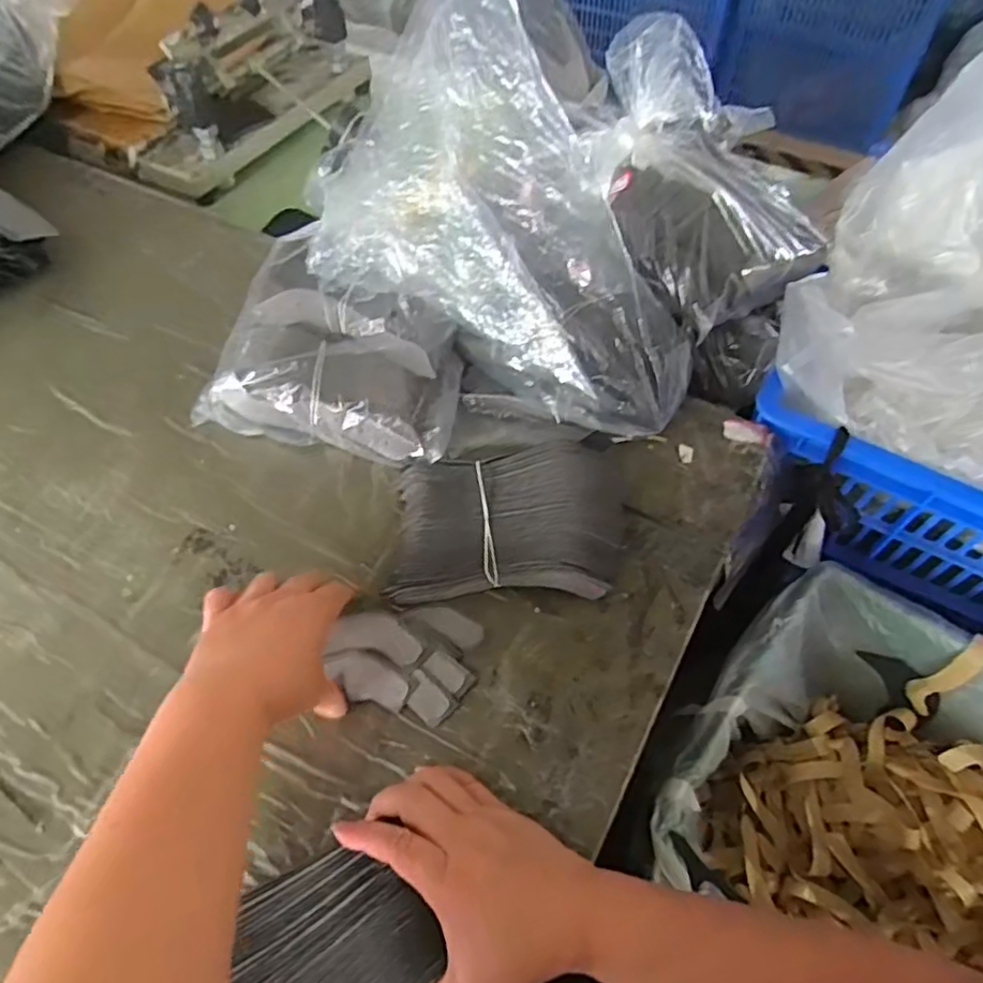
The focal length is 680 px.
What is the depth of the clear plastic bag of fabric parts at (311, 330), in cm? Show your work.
Edge pixels: (235, 322), (454, 422)
Real size ≈ 21.0 cm
Size in pixels = √((454 - 235)² + (422 - 322)²) = 241 px
Distance = focal length · real size / size in pixels = 680 · 21.0 / 241 = 59.3 cm
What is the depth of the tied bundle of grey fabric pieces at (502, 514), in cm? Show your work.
Edge pixels: (399, 529), (624, 520)
Real size ≈ 17.6 cm
Size in pixels = √((624 - 399)² + (529 - 520)²) = 225 px
Distance = focal length · real size / size in pixels = 680 · 17.6 / 225 = 53.2 cm
